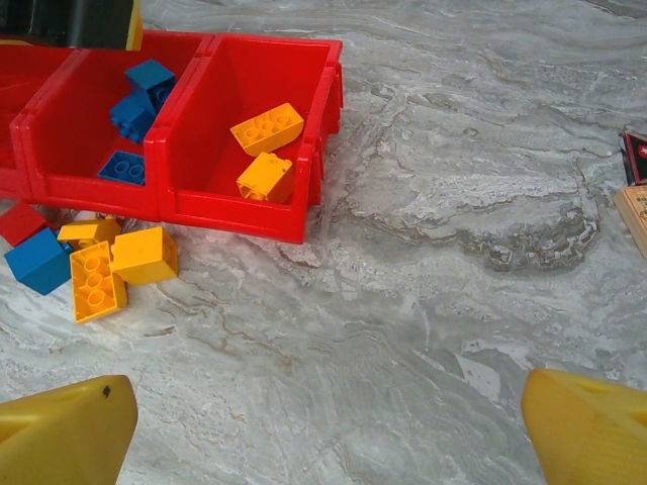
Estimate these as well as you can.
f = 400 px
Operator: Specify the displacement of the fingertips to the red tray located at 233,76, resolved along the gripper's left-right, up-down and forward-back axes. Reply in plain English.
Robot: Shift 8.9 cm left, 5.6 cm up and 34.5 cm forward.
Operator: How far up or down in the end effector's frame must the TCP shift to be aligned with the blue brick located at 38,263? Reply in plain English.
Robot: The gripper's vertical error to the blue brick located at 38,263, expressed in its own frame, is 7.2 cm down.
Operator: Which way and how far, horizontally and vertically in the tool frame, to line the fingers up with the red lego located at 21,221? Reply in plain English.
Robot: The sideways and vertical offset from the gripper's axis to the red lego located at 21,221 is 25.5 cm left and 5.2 cm down.
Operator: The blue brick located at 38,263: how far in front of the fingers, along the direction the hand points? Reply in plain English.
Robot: About 20.1 cm.
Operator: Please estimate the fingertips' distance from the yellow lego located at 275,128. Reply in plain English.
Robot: My estimate: 31.7 cm.
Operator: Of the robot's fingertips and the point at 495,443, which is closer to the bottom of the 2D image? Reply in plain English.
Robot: The point at 495,443 is nearer the bottom of the 2D image than the robot's fingertips.
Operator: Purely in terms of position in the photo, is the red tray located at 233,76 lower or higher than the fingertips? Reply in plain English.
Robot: The red tray located at 233,76 is higher in the photo.
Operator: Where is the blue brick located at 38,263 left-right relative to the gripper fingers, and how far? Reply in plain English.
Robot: Best guess: 22.4 cm left.
